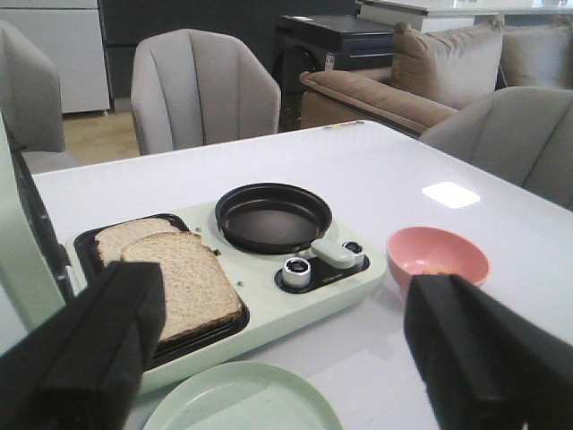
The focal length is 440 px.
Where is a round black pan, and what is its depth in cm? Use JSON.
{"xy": [265, 219], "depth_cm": 63.7}
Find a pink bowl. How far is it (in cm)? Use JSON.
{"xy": [416, 250], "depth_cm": 63.8}
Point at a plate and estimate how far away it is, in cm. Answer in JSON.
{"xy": [239, 394], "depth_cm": 44.4}
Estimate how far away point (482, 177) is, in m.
0.95
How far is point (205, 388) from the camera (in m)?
0.44
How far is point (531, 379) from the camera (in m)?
0.07
